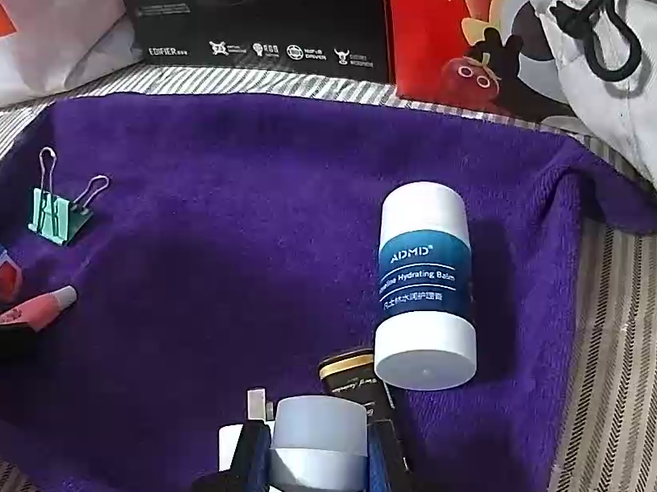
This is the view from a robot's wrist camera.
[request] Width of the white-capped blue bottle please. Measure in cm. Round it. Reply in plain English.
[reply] Just about 3 centimeters.
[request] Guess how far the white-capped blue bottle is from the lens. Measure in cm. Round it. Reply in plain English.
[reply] That's 15 centimeters.
